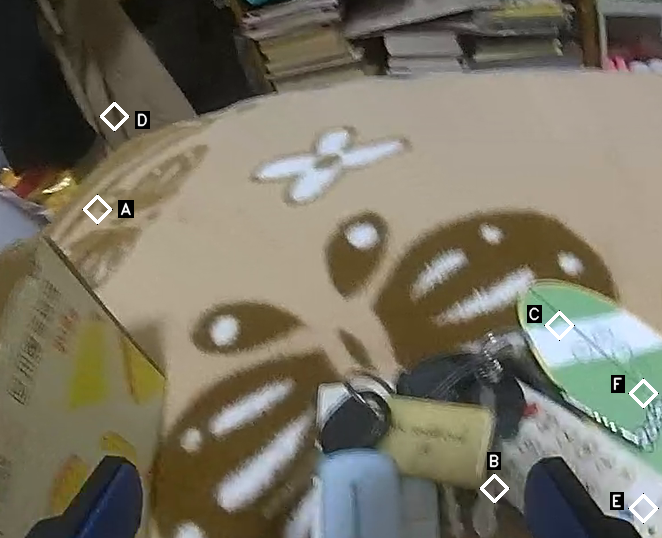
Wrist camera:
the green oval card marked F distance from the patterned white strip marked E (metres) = 0.05
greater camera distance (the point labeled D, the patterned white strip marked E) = point labeled D
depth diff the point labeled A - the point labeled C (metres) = 0.26
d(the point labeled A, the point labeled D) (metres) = 0.67
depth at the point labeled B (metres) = 0.18
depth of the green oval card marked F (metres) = 0.19
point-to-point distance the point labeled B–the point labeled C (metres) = 0.08
